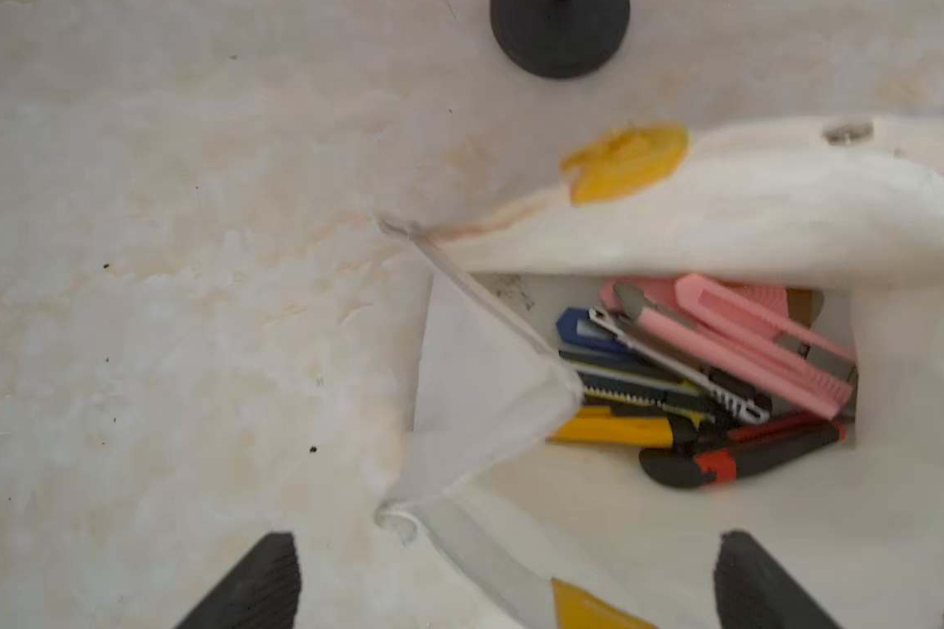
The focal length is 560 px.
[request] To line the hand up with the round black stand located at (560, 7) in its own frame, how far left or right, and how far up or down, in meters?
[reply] 0.038 meters right; 0.053 meters up
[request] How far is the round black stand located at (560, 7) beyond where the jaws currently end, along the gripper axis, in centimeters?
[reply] approx. 40.1 centimeters
